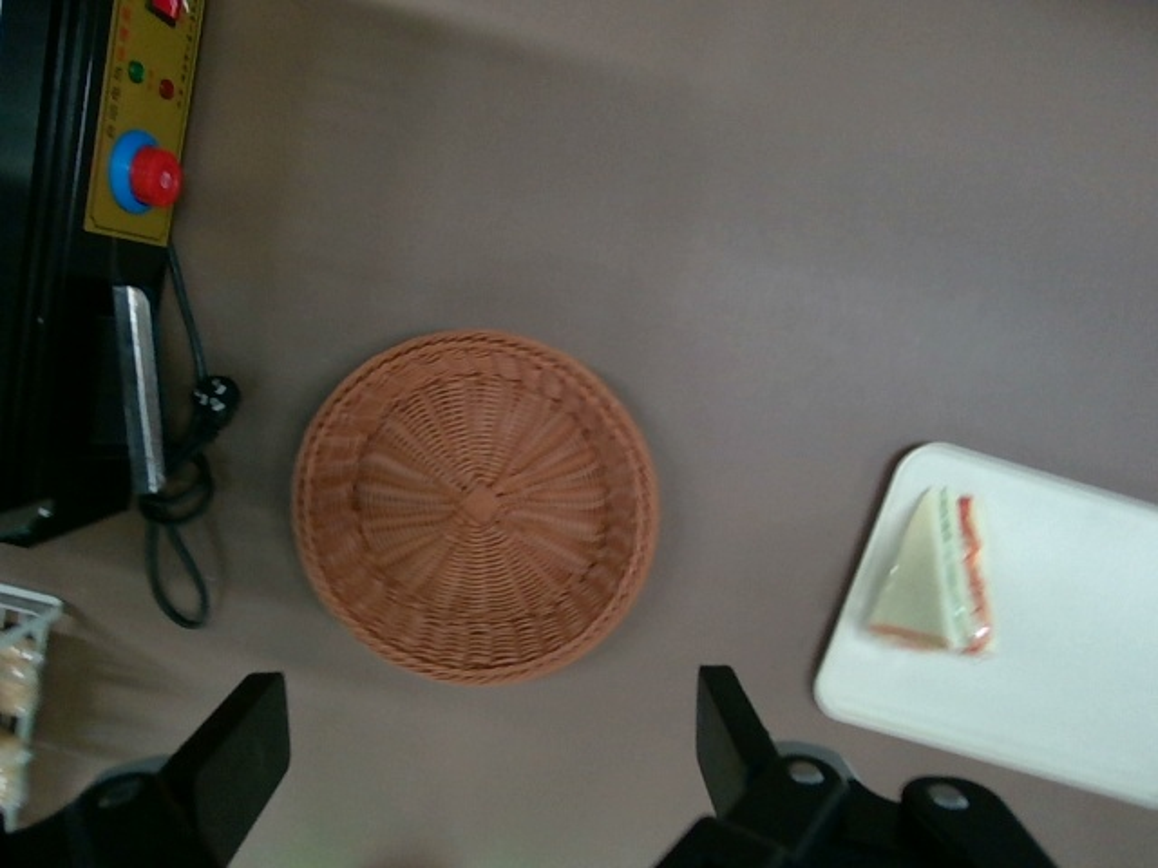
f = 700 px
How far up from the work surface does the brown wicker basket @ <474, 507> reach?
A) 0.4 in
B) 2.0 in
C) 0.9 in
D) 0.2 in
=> B)
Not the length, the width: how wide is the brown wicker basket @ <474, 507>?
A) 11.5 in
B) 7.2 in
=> A)
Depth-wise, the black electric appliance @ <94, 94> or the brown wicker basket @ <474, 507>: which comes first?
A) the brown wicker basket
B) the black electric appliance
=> B)
